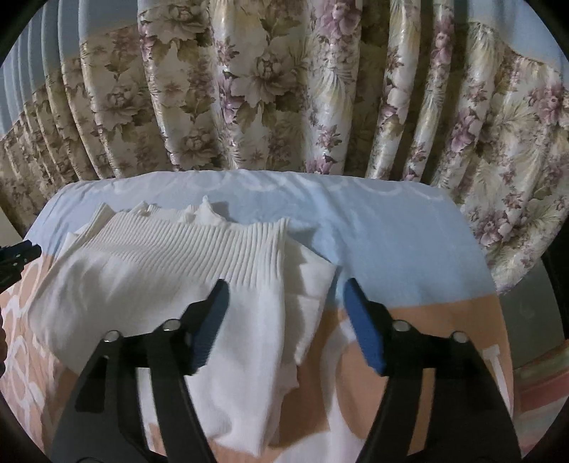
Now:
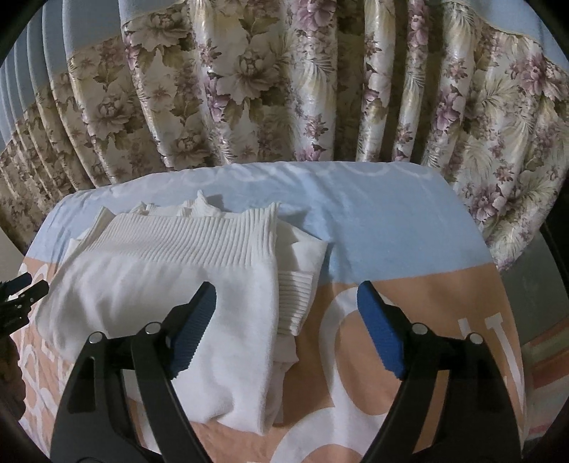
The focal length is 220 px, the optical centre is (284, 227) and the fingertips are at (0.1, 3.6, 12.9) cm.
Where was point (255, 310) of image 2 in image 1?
[259, 335]
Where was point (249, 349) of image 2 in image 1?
[251, 374]
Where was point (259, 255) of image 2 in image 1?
[265, 275]
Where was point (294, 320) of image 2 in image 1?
[299, 347]
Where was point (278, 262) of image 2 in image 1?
[285, 285]
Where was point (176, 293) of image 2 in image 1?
[176, 306]
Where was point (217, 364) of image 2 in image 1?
[217, 388]
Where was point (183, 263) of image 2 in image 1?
[184, 274]
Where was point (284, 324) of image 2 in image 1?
[288, 352]
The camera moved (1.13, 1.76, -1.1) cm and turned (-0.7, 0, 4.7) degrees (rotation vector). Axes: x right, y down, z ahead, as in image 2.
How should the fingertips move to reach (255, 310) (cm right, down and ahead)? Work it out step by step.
Match in image 1: (259, 335)
Lens distortion: too large to triangulate
Estimated depth ~ 17.7 cm
Right of the camera ~ -2.5 cm
Down from the camera ~ 7.0 cm
From the fingertips = (right, down, depth) - fingertips = (-2.5, 7.0, 17.7) - (0.1, 3.6, 12.9) = (-2.6, 3.4, 4.8) cm
Between the fingers? no
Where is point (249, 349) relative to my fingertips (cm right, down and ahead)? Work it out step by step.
Match in image 1: (251, 374)
Lens distortion: too large to triangulate
Estimated depth ~ 14.8 cm
Right of the camera ~ -2.7 cm
Down from the camera ~ 9.3 cm
From the fingertips = (right, down, depth) - fingertips = (-2.7, 9.3, 14.8) - (0.1, 3.6, 12.9) = (-2.8, 5.7, 1.9) cm
Between the fingers? no
